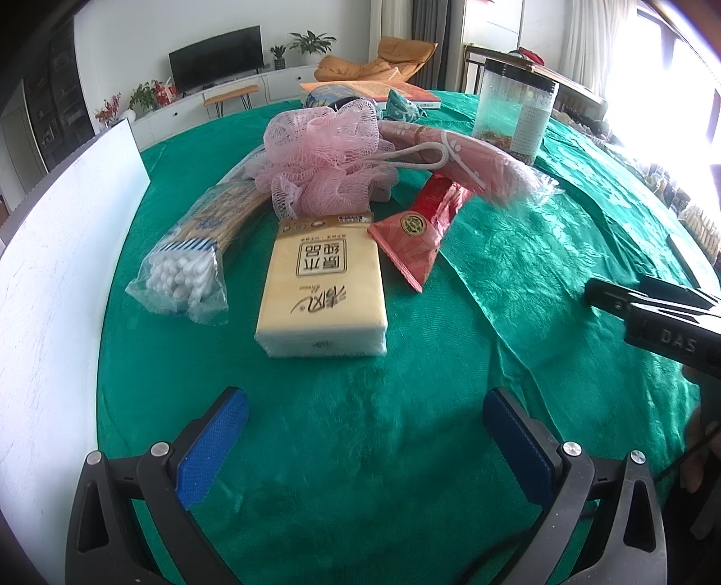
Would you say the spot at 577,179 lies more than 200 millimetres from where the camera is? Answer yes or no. yes
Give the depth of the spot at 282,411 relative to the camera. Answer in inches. roughly 4.3 inches
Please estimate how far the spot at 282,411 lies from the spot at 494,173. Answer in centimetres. roughly 14.5 centimetres
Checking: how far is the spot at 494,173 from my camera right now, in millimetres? roughly 109 millimetres
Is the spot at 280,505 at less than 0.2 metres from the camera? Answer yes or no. yes
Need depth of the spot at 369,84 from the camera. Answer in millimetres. roughly 380 millimetres
